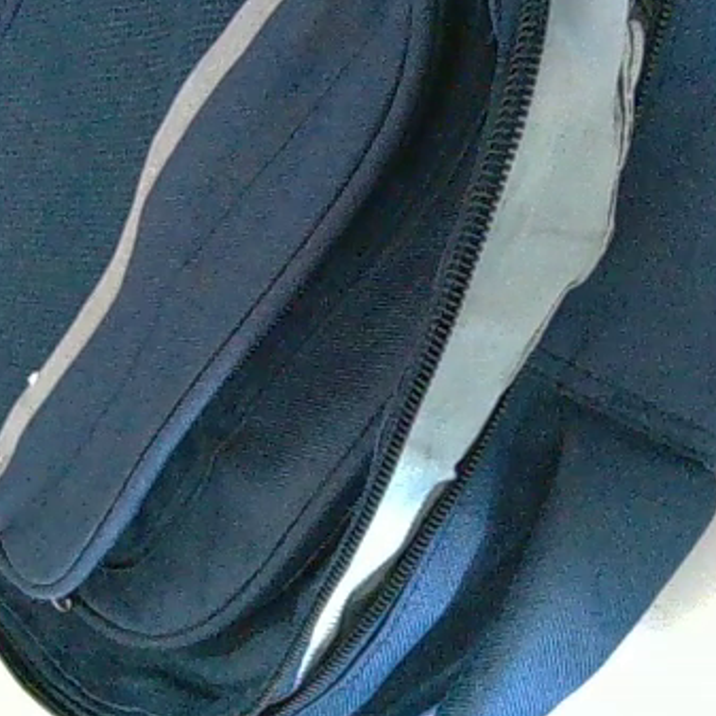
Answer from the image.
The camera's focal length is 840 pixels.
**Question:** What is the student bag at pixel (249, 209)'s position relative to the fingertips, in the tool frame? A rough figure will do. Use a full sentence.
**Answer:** Reaching the student bag at pixel (249, 209) means the fingers travel 4 cm to the left, 0 cm up and 11 cm forward.

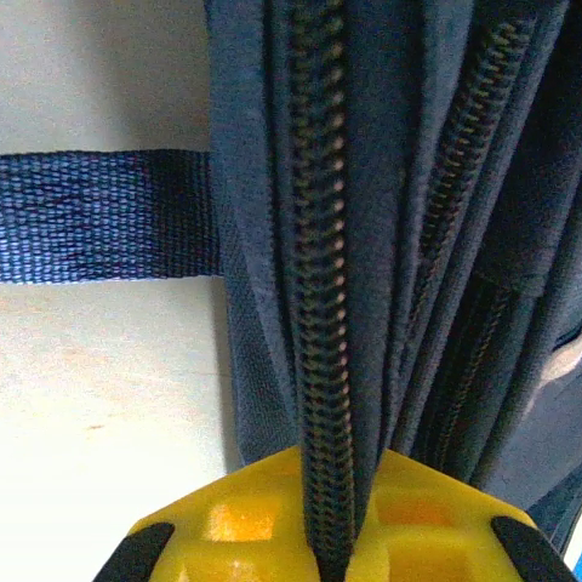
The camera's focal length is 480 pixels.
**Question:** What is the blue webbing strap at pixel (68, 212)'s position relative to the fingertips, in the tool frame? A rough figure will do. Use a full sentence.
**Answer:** Reaching the blue webbing strap at pixel (68, 212) means the fingers travel 5 cm to the left, 5 cm up and 1 cm forward.

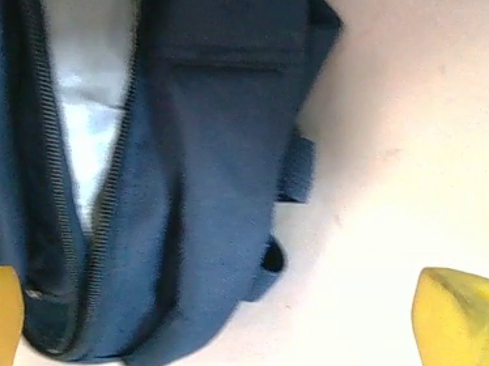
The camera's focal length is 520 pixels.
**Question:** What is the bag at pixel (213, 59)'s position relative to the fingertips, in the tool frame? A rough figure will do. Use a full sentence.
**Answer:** Reaching the bag at pixel (213, 59) means the fingers travel 0 cm to the left, 1 cm up and 9 cm forward.

